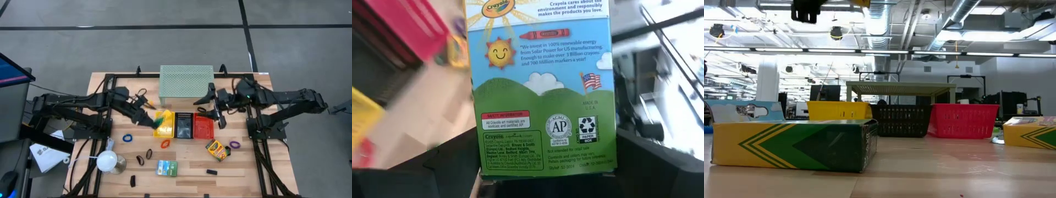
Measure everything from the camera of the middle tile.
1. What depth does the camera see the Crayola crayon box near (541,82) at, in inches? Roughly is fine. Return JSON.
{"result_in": 3}
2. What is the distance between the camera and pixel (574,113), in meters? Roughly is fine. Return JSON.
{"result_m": 0.09}
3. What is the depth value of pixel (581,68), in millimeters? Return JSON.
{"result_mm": 85}
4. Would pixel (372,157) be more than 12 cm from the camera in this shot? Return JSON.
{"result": true}
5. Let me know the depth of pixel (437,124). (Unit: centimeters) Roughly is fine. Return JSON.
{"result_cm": 39}
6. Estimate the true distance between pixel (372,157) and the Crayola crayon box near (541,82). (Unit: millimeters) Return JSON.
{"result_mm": 322}
